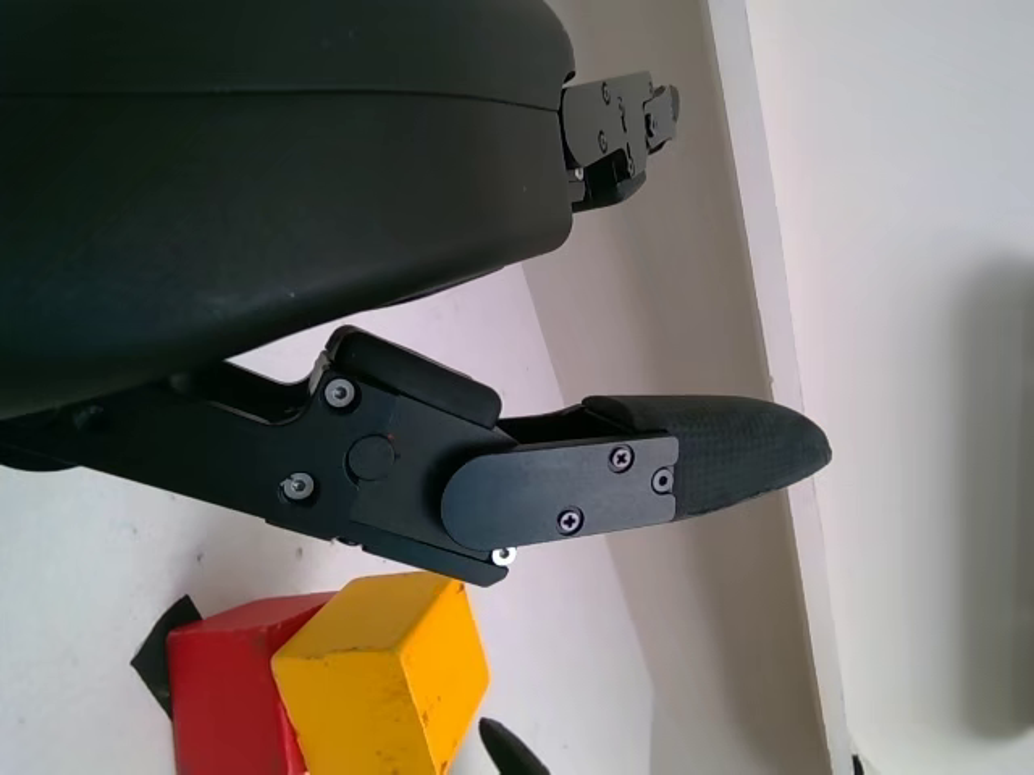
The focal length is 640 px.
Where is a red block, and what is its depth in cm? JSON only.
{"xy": [231, 727], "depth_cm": 19.0}
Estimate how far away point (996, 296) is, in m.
0.64
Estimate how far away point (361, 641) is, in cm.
18.0
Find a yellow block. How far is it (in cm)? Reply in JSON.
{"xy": [382, 678], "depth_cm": 17.5}
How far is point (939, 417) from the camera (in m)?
0.70
